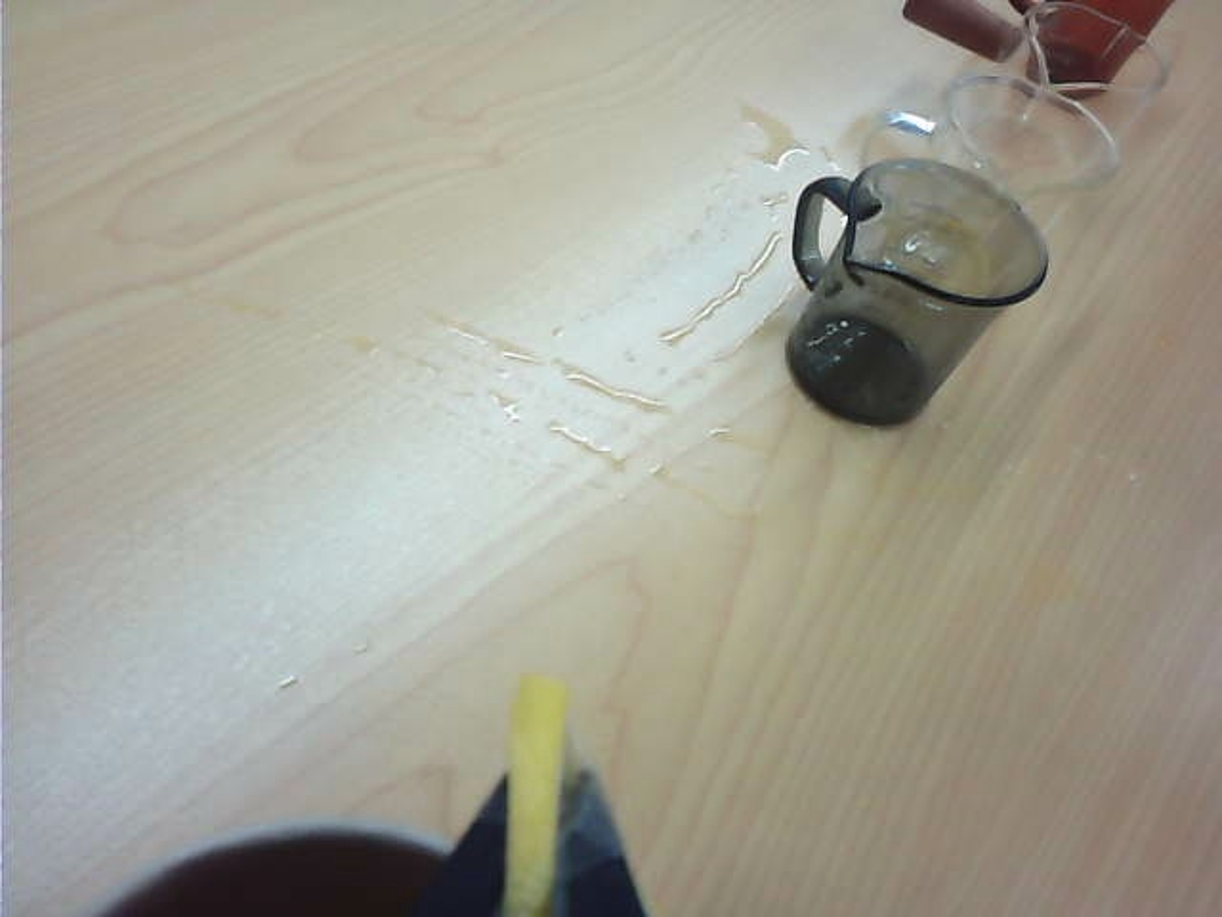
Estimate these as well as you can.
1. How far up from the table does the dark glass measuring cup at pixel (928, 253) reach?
63 mm.
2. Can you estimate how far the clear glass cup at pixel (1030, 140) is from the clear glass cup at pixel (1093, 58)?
60 mm.
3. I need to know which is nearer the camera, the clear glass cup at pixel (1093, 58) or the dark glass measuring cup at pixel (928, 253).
The dark glass measuring cup.
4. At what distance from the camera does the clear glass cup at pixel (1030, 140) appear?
394 mm.
